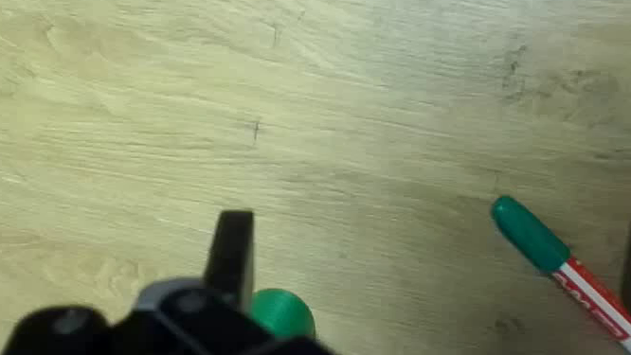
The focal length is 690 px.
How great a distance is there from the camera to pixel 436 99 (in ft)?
1.361

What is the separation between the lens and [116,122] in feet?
1.520

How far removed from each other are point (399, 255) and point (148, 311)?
1.125ft

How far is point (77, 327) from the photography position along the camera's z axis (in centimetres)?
10.5

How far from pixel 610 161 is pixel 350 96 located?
6.11 inches

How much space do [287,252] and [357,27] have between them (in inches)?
6.10

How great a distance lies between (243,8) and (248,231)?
0.302 meters

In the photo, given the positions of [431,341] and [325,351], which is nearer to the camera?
[325,351]

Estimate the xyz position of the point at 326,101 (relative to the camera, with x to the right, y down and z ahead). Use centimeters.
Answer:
(0.6, -4.7, 42.9)

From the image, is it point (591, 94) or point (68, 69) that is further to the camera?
point (68, 69)

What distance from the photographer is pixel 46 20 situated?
452mm

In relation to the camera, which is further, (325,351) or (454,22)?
(454,22)

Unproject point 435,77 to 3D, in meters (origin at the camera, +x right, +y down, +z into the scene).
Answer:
(0.070, -0.059, 0.411)

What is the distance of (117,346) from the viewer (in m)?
0.111

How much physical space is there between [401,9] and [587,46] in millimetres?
105

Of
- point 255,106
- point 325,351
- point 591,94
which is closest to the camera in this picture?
point 325,351

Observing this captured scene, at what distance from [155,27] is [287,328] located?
209 millimetres

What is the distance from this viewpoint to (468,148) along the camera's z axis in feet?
1.375

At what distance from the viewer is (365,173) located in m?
0.438

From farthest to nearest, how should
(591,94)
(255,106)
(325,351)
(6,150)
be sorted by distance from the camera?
(6,150), (255,106), (591,94), (325,351)

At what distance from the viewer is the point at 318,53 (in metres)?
0.421

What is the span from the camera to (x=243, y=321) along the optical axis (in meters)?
0.110

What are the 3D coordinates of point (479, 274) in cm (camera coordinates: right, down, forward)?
(10.3, 6.1, 44.1)
